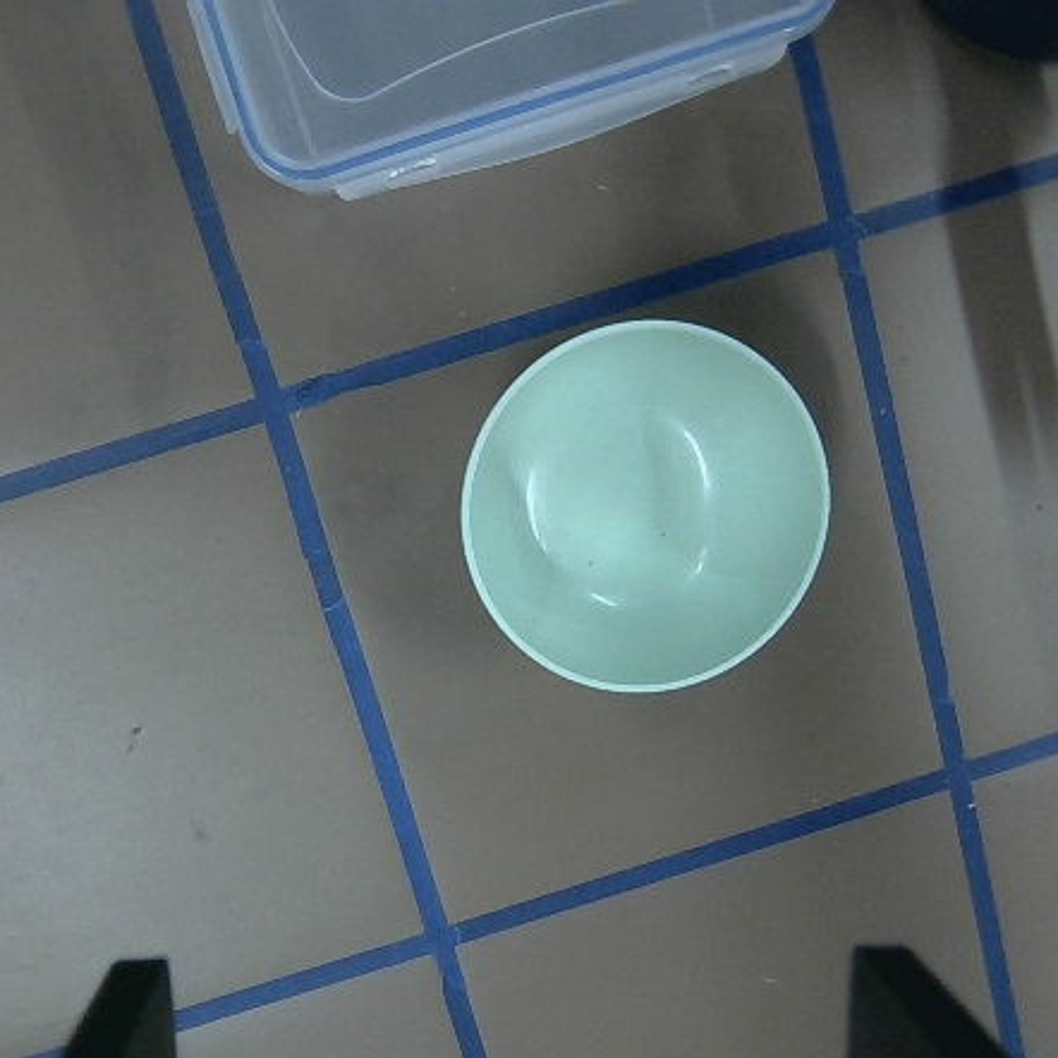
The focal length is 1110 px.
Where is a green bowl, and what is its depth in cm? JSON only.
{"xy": [647, 496], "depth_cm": 44.9}
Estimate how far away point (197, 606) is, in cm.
45.1
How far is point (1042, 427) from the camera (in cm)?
46.5
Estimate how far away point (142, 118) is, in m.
0.419
